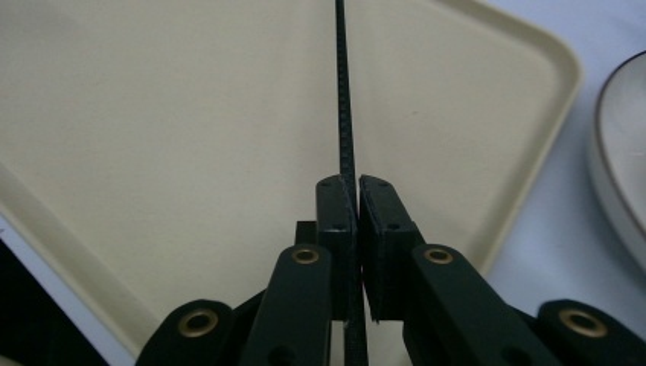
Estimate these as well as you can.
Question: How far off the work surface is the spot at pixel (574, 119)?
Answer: Measured up from the work surface, the spot at pixel (574, 119) is at 0.0 inches.

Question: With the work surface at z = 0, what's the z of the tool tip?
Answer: The tool tip's height over the work surface is 1.4 inches.

